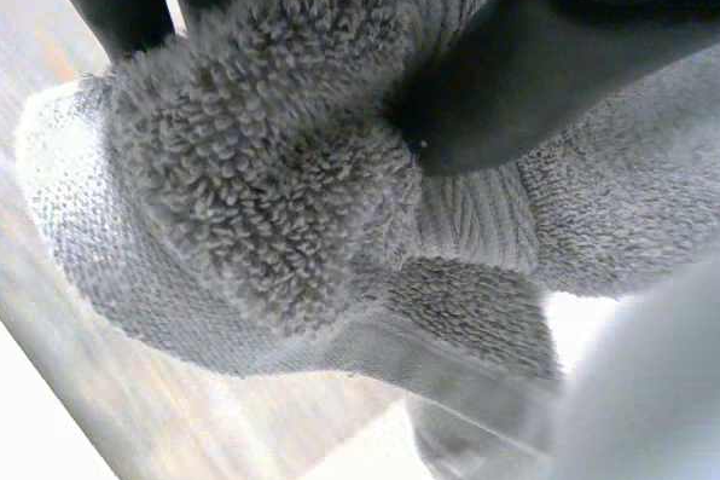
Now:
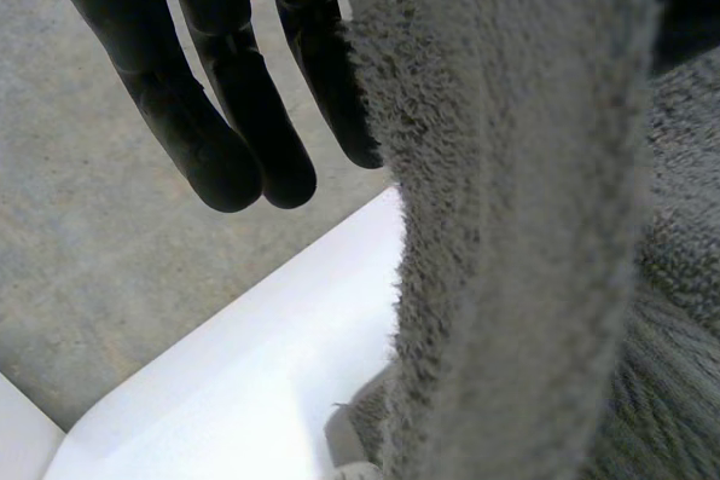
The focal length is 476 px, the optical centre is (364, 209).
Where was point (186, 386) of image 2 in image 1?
out of view
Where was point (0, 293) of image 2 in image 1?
[157, 450]
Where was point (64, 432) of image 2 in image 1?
out of view
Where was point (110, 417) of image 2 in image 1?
out of view
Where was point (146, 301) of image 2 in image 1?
[275, 459]
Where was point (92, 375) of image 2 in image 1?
out of view
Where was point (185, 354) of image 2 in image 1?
out of view
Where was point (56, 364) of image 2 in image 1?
out of view
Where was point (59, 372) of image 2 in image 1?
out of view
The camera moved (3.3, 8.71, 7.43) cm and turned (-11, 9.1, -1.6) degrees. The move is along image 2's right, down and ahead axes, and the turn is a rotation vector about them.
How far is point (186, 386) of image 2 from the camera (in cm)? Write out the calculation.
Match in image 1: out of view, so can't triangulate
Estimated depth ≈ 41.3 cm
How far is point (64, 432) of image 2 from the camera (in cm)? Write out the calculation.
Match in image 1: out of view, so can't triangulate
Estimated depth ≈ 50.9 cm
